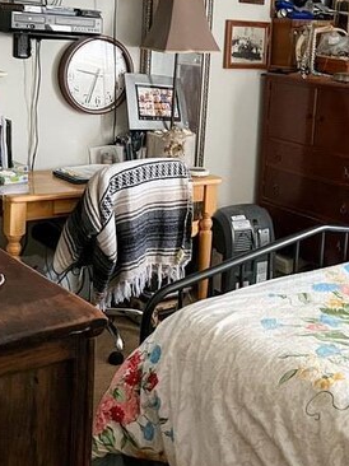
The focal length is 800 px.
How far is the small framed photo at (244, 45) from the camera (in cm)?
452.3
